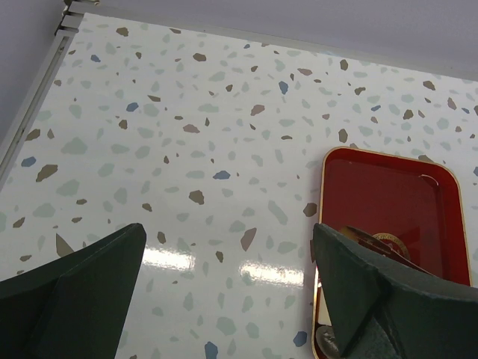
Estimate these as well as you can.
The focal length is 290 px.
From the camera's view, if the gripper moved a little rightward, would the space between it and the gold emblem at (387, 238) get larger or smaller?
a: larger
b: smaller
b: smaller
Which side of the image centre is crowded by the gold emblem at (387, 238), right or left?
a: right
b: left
a: right
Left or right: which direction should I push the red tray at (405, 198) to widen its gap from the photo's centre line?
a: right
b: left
a: right
